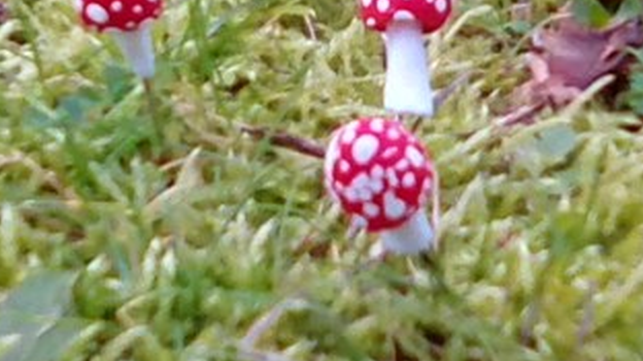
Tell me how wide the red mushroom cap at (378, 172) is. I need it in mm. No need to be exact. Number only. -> 13
